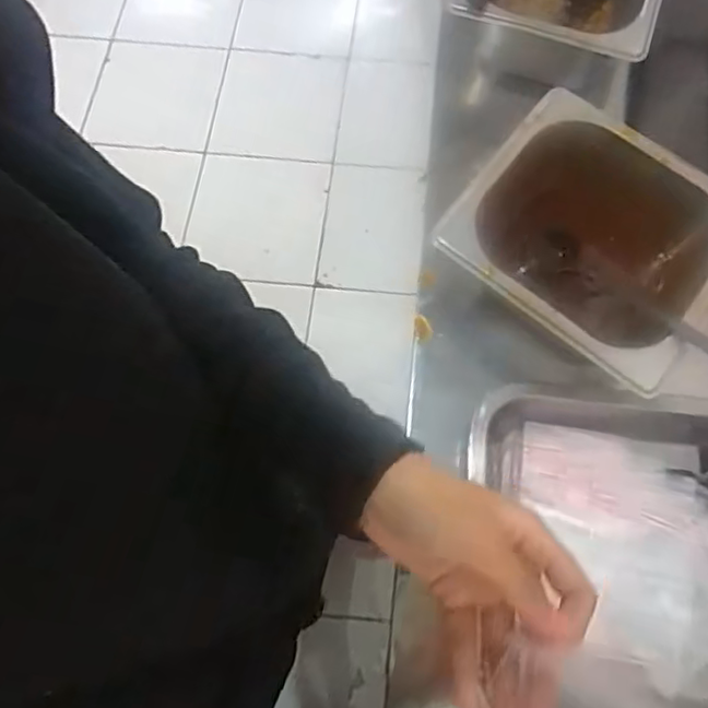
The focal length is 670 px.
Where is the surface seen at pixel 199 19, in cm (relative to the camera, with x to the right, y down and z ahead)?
(-40.0, -86.9, 162.5)

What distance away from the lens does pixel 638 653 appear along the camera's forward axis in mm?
457

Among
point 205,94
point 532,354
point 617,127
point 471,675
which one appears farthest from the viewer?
point 205,94

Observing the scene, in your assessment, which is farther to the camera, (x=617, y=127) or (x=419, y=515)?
(x=617, y=127)

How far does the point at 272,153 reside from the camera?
60.72 inches

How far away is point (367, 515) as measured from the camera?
0.34m

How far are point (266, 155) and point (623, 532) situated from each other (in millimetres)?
1262

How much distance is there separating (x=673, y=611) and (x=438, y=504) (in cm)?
24.6

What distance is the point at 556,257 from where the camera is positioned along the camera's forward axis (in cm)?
53.6

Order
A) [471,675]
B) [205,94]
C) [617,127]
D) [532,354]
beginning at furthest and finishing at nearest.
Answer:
[205,94] > [532,354] > [617,127] > [471,675]

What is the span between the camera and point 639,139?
448 millimetres

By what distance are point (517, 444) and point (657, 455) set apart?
0.327 ft

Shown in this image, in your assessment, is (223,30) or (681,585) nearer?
(681,585)

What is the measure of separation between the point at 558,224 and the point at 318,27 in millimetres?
1338

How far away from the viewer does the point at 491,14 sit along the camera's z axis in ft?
1.61

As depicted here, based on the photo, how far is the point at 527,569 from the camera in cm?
31.3

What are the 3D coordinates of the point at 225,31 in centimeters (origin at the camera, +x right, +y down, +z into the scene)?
(-32.8, -82.7, 160.5)

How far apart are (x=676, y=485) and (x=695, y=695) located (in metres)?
0.12

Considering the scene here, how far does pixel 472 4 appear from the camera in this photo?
1.610 ft

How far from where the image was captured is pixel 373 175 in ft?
4.73

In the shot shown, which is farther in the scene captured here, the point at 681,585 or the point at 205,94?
the point at 205,94

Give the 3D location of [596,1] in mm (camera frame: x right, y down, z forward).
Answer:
(235, -341, 574)

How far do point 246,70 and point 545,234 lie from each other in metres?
1.29
